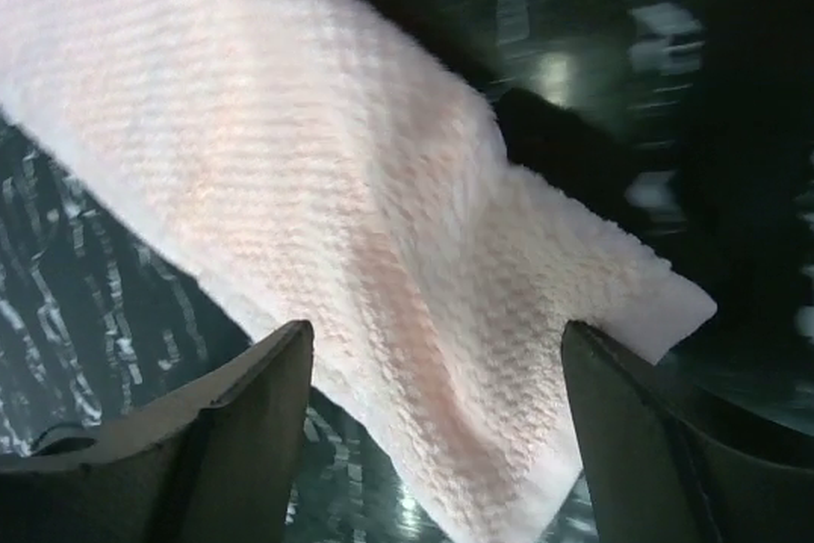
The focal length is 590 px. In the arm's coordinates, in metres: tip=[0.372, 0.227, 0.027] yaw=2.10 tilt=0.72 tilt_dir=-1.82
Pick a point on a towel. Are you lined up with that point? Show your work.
Towel: at (262, 126)
Where the gripper would land, going straight down: (456, 319)
Offset right in the image ≈ -0.069 m
Offset up in the image ≈ 0.044 m
Image right, in the arm's axes = (cos(yaw), sin(yaw)) = (cos(2.10), sin(2.10)) = (-0.505, 0.863)
Image up, in the arm's axes = (-sin(yaw), cos(yaw)) = (-0.863, -0.505)
Move = offset right × image right + offset up × image up = -0.069 × (-0.505, 0.863) + 0.044 × (-0.863, -0.505) = (-0.003, -0.082) m
Goal = tip + move = (0.372, 0.227) + (-0.003, -0.082) = (0.369, 0.145) m
Length of the move = √((-0.003)² + (-0.082)²) = 0.082 m
Lined up (within 0.02 m)? 0.082 ≥ 0.02, so no
